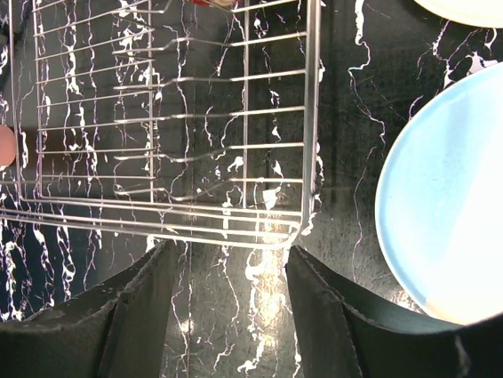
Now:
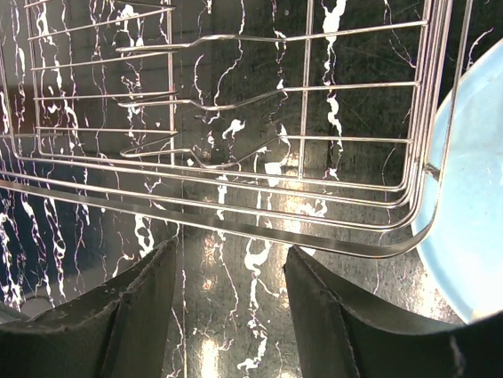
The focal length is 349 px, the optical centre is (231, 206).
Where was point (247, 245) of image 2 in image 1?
[247, 258]
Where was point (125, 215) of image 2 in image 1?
[137, 238]
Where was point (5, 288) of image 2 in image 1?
[5, 315]
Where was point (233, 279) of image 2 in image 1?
[235, 289]
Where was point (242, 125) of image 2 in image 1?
[244, 161]
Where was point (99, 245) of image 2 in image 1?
[110, 266]
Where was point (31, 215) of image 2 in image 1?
[42, 242]
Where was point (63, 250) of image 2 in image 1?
[72, 273]
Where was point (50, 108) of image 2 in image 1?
[71, 147]
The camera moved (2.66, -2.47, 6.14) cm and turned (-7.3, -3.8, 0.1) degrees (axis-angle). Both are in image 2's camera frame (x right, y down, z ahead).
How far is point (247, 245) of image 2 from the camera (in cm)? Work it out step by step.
In image 1: (247, 258)
Lens distortion: small
Without the rotation = (247, 258) rotated by (7.3, 3.8, -0.1) degrees = (270, 213)
Disparity in y = 213 - 245 = -32 px
Pixels from centre = 213 - 206 = 7 px
Depth = (focal length * move down - pixels from centre * move ahead) / disparity = (349 * (-2.47) - 7 * 6.14) / (-32) = (-862.03 - 42.98) / (-32) = -905.01 / (-32) = 28.3 cm
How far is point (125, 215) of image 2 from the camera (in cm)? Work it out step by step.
In image 1: (137, 238)
Lens distortion: small
Without the rotation = (137, 238) rotated by (7.3, 3.8, -0.1) degrees = (162, 193)
Disparity in x = 162 - 125 = 37 px
Pixels from centre = 162 - 231 = -69 px
Depth = (focal length * move right - pixels from centre * move ahead) / disparity = (349 * 2.66 - (-69) * 6.14) / 37 = (928.34 - (-423.66)) / 37 = 1352 / 37 = 36.5 cm
